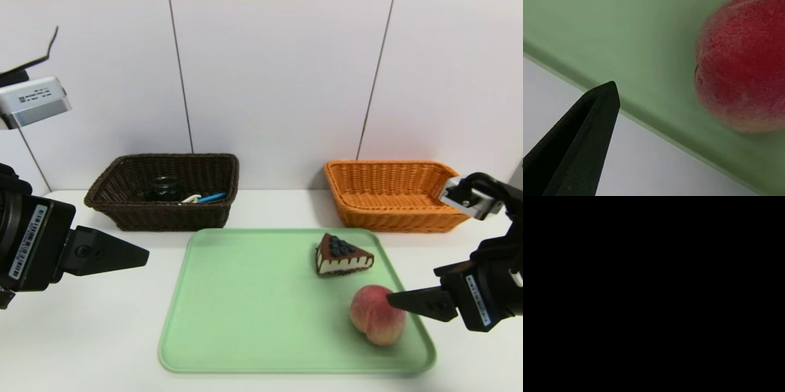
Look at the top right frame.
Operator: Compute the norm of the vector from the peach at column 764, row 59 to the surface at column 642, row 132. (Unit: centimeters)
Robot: 11.7 cm
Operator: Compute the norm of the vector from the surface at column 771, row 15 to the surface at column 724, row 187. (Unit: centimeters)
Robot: 11.8 cm
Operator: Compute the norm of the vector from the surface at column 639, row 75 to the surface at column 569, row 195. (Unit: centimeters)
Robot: 17.7 cm
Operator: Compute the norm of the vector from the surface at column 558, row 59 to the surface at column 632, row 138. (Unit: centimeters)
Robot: 7.4 cm
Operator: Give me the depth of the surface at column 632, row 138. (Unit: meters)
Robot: 0.264 m
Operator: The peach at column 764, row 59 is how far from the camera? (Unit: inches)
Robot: 6.5 in
